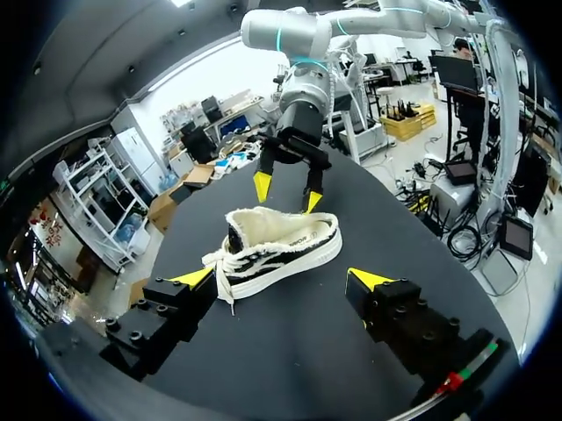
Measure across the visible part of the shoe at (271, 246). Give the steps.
Actual span ≈ 12.7 cm
Edge pixels: (250, 207), (287, 276)
Span in the image = √((287 − 250)² + (276 − 207)²) = 78 px
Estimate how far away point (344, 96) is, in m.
1.190
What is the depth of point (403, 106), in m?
1.664
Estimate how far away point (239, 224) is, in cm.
27.8
